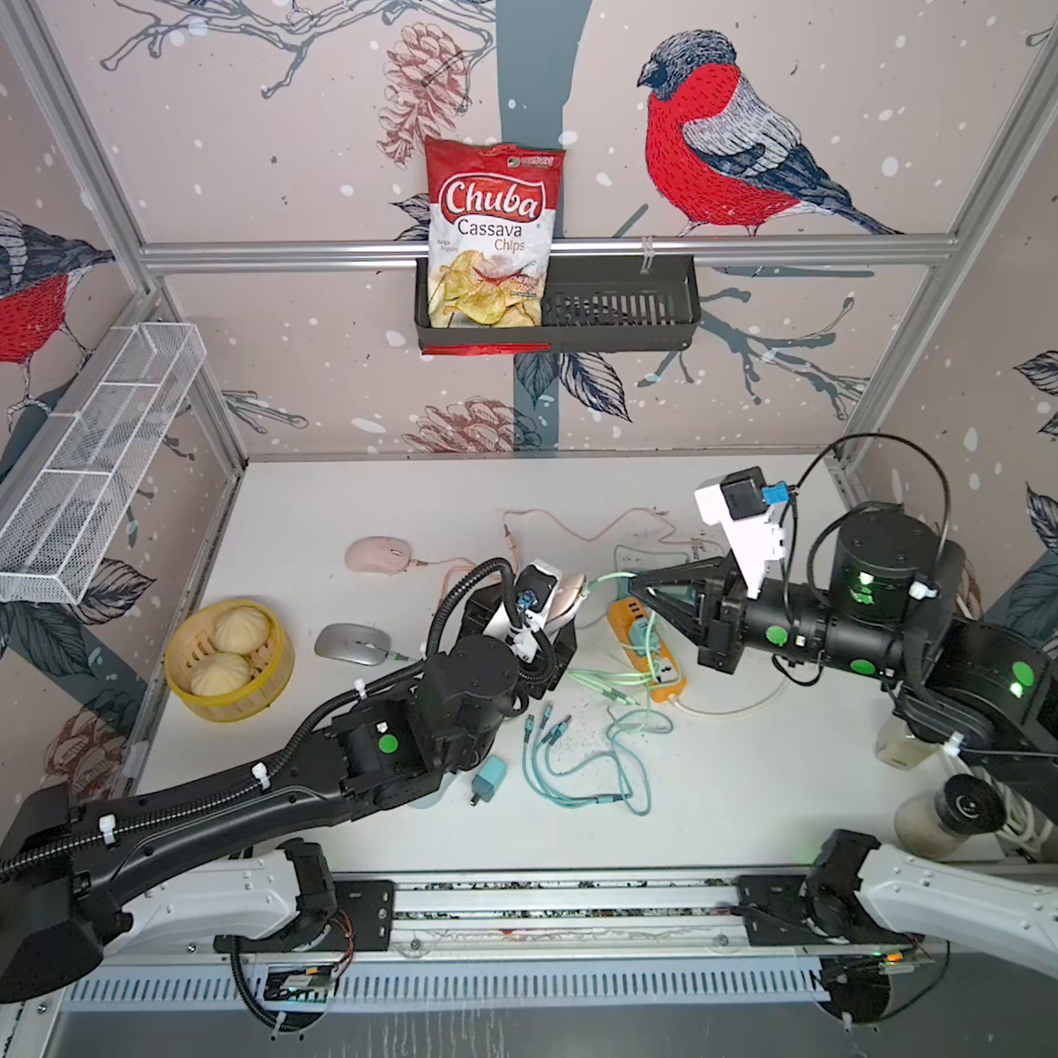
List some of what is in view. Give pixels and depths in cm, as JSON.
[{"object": "teal charging cable", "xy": [599, 779], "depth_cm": 85.1}, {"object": "right rear frame post", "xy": [876, 390], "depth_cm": 114.3}]
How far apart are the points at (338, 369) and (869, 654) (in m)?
0.964
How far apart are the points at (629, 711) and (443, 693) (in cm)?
50.2
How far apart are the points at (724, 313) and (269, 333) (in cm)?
75.9
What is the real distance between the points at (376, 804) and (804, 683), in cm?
36.2
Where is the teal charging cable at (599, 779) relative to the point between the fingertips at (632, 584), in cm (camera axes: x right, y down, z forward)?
1.3, 29.4, 29.3
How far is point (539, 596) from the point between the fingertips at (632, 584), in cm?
8.2
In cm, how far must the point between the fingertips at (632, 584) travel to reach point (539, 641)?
9.5
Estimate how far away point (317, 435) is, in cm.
123.7
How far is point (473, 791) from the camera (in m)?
0.824
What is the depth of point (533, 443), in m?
1.263
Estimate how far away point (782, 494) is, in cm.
46.7
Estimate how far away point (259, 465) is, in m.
1.240
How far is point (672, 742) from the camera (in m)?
0.874
